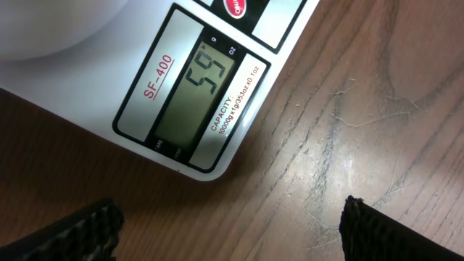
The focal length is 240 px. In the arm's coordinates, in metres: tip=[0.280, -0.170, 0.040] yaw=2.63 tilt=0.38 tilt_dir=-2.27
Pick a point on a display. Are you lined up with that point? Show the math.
Display: pixel (205, 75)
Where the gripper would land: (225, 177)
Error right in the image ≈ -0.011 m
Error up in the image ≈ 0.059 m
Image right, in the arm's axes = (cos(yaw), sin(yaw)) = (cos(2.63), sin(2.63)) = (-0.872, 0.490)
Image up, in the arm's axes = (-sin(yaw), cos(yaw)) = (-0.490, -0.872)
Move = error right × image right + error up × image up = -0.011 × (-0.872, 0.490) + 0.059 × (-0.490, -0.872) = (-0.019, -0.057) m
New position = tip + move = (0.280, -0.170) + (-0.019, -0.057) = (0.261, -0.227) m
Distance to move = √((-0.019)² + (-0.057)²) = 0.060 m
Lined up (within 0.02 m)? 0.060 ≥ 0.02, so no
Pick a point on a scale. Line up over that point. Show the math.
Scale: pixel (162, 84)
Where the gripper would land: (225, 177)
Error right in the image ≈ -0.033 m
Error up in the image ≈ 0.053 m
Image right, in the arm's axes = (cos(yaw), sin(yaw)) = (cos(2.63), sin(2.63)) = (-0.872, 0.490)
Image up, in the arm's axes = (-sin(yaw), cos(yaw)) = (-0.490, -0.872)
Move = error right × image right + error up × image up = -0.033 × (-0.872, 0.490) + 0.053 × (-0.490, -0.872) = (0.003, -0.062) m
New position = tip + move = (0.280, -0.170) + (0.003, -0.062) = (0.283, -0.232) m
Distance to move = √(0.003² + (-0.062)²) = 0.062 m
Lined up to begin with (within 0.02 m)? 0.062 ≥ 0.02, so no
